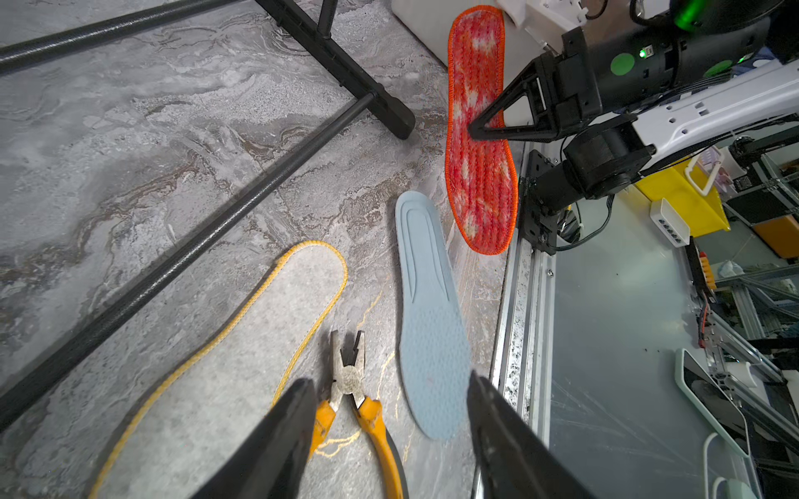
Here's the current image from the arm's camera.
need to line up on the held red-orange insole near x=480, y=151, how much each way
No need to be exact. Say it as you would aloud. right nine centimetres and up three centimetres
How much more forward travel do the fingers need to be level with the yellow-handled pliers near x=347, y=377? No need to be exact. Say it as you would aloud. nine centimetres
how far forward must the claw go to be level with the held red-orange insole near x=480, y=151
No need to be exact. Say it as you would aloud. twenty-three centimetres
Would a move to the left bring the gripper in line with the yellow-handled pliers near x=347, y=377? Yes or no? yes
